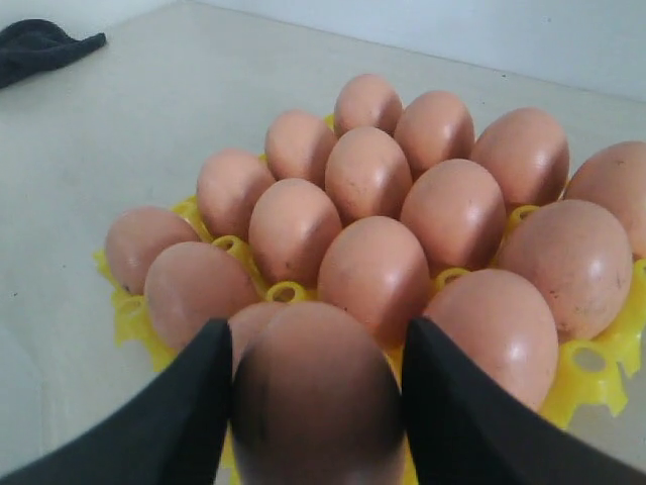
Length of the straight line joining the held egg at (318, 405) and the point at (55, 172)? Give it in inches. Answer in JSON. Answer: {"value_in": 16.9}
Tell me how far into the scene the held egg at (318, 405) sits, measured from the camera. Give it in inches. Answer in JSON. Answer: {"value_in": 3.8}
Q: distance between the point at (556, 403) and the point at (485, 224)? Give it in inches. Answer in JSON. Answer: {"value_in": 2.8}
